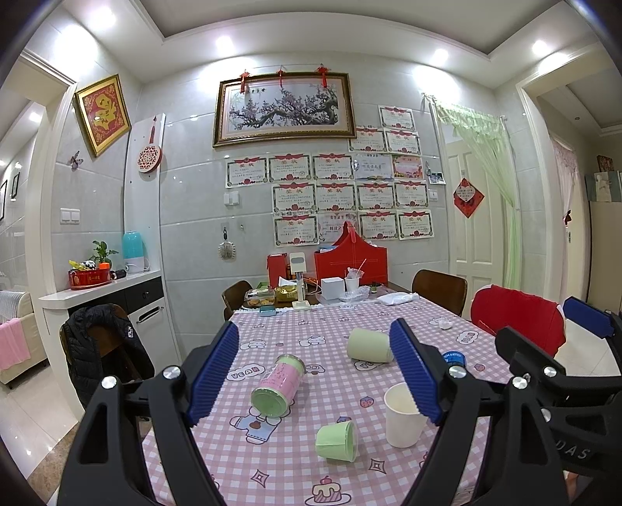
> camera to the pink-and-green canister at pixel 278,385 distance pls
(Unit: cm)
The pink-and-green canister at pixel 278,385 sits about 36.5 centimeters away.
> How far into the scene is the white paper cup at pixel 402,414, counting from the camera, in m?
That's 0.240 meters.
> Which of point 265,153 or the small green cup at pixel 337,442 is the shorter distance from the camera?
The small green cup at pixel 337,442 is in front.
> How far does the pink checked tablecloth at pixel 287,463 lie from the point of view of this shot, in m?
Roughly 0.247 meters.
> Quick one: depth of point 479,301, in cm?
Around 77.2 centimeters.
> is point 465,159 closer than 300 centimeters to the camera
yes
